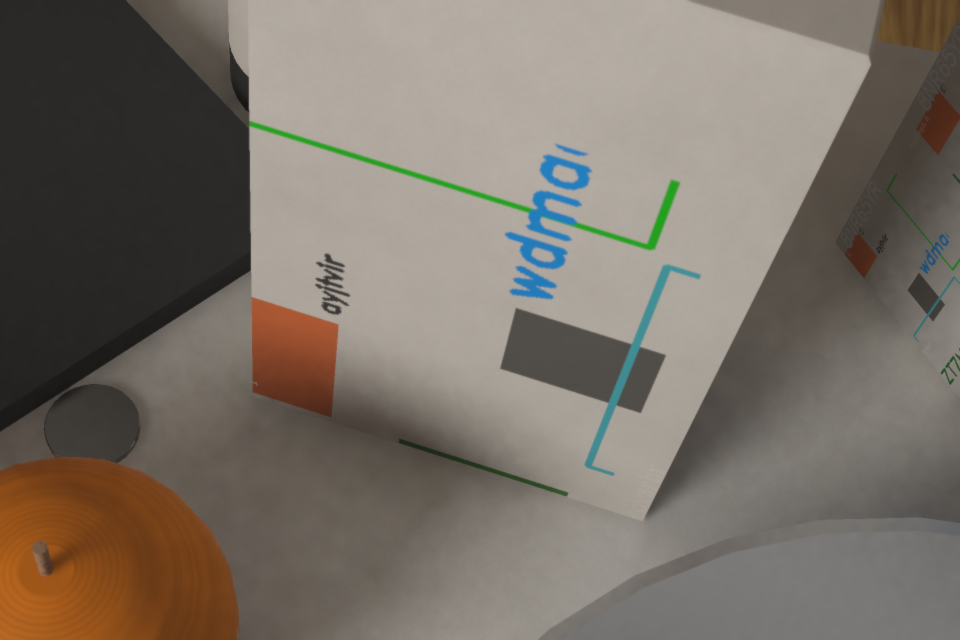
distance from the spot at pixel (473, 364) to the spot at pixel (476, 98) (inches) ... 3
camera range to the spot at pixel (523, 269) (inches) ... 12
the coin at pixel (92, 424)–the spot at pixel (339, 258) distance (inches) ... 3
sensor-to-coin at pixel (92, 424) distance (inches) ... 14
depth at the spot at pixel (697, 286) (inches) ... 11
